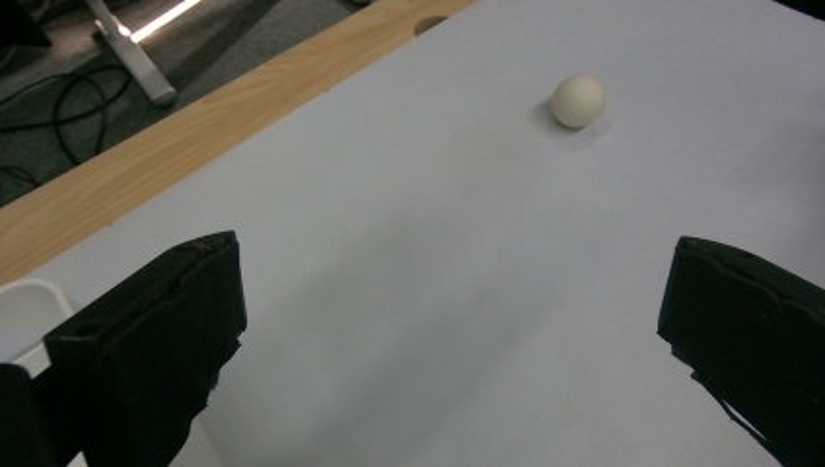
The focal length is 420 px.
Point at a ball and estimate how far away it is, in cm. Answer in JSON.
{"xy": [580, 100], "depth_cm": 31.8}
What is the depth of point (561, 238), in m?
0.30
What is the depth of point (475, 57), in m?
0.39
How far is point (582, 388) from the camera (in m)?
0.25
